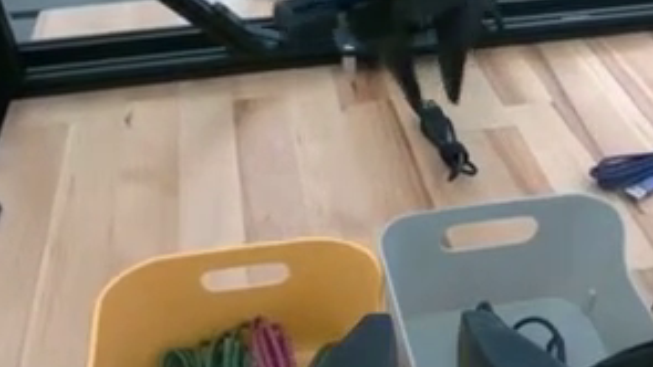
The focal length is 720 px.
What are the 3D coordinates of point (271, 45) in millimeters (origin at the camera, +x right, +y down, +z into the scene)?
(-51, -130, 688)

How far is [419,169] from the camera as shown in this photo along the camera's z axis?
0.560 meters

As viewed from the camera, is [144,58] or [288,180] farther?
[144,58]

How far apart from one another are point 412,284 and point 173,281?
0.136 meters

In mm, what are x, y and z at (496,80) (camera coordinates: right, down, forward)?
(158, -94, 658)

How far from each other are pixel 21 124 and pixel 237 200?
0.236m

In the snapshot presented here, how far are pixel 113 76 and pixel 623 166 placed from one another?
456 millimetres

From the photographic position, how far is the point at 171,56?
0.697 meters

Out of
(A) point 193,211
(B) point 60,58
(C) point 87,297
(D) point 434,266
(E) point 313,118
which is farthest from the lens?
(B) point 60,58

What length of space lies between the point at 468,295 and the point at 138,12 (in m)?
0.529

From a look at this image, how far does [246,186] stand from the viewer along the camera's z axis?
55.5 cm

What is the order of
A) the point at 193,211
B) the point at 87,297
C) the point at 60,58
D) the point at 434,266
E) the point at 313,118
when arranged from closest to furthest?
the point at 434,266 < the point at 87,297 < the point at 193,211 < the point at 313,118 < the point at 60,58

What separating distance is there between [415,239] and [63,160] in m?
0.337

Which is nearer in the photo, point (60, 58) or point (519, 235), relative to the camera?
point (519, 235)

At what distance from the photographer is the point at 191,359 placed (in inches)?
15.45

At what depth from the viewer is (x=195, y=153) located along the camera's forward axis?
23.38 inches

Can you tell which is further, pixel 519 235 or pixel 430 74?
pixel 430 74

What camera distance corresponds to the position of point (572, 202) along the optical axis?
40.0 cm

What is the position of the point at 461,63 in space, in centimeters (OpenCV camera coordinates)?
(9.4, -8.3, 49.5)

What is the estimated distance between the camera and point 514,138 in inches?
23.05

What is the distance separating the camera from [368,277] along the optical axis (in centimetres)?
37.7

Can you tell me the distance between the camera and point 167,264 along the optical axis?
381 millimetres

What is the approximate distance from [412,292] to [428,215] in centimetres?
5.5
